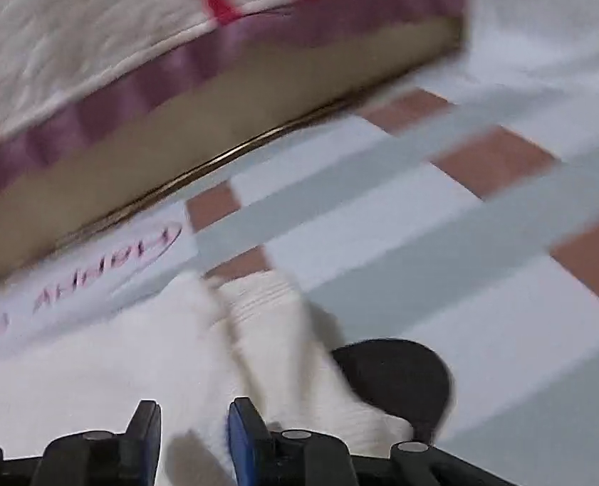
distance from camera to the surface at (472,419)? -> roughly 20.6 centimetres
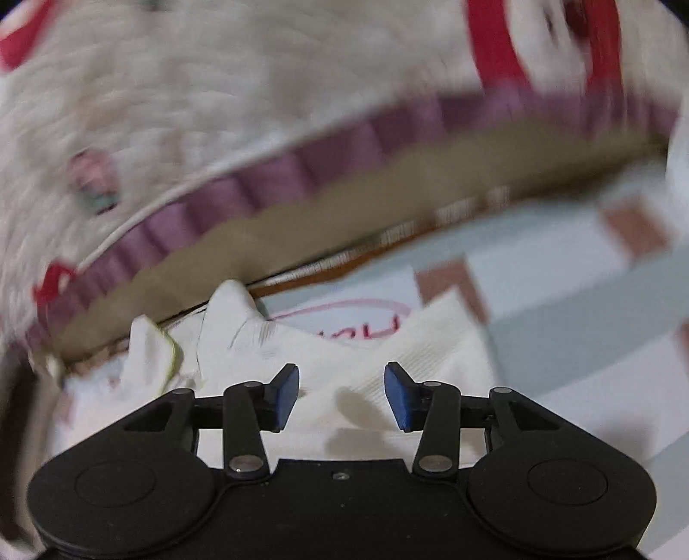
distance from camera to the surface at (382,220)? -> roughly 28.4 centimetres
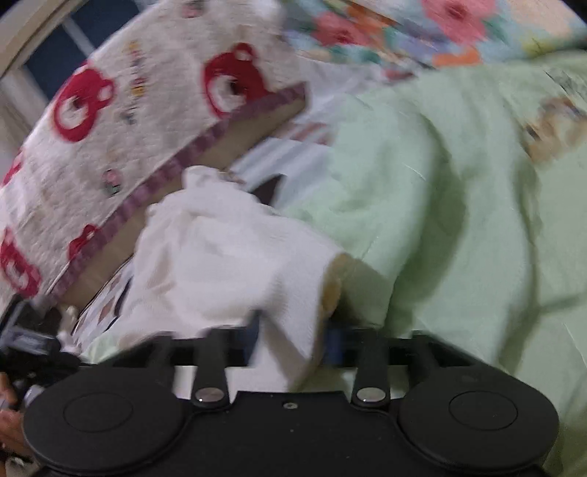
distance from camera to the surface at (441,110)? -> roughly 21.9 centimetres
